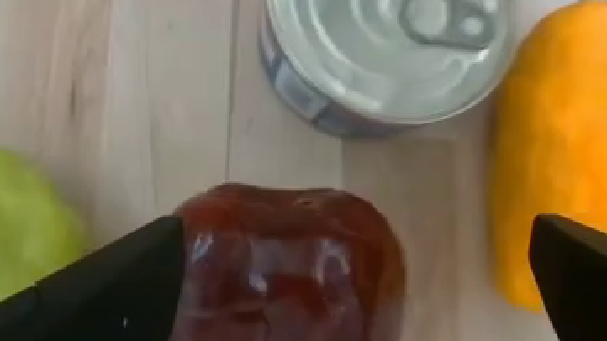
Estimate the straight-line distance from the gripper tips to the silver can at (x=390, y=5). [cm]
approximately 9.1 cm

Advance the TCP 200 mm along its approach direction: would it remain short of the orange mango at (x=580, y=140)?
nope

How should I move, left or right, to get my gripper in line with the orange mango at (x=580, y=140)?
right

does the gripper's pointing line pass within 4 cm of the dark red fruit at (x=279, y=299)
yep

